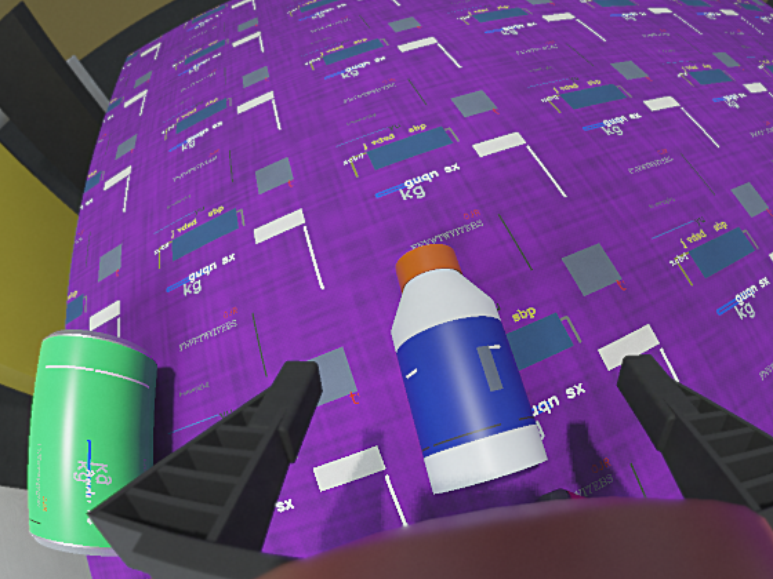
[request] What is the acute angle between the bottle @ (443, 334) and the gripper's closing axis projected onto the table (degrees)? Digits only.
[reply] 75
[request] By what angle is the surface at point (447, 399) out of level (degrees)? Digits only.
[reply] 20
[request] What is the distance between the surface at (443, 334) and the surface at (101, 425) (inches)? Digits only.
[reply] 6.5
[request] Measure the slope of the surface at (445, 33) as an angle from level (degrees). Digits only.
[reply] 0
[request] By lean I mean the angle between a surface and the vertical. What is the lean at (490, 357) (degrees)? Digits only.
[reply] 60
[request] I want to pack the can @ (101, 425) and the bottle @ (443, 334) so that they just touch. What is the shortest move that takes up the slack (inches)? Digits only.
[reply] 5.3
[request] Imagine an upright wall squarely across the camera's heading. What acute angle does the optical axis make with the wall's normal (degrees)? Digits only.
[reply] 62
